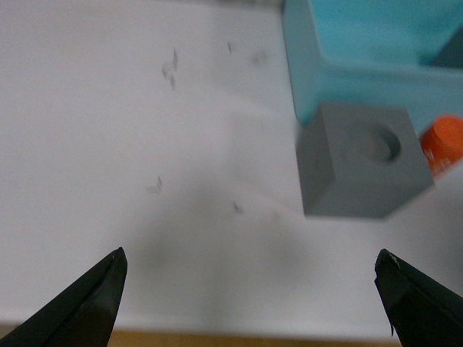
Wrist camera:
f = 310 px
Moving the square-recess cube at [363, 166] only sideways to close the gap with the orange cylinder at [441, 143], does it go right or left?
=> right
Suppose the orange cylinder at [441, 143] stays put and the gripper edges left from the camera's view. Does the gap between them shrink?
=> no
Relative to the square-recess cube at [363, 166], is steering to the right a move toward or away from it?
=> toward
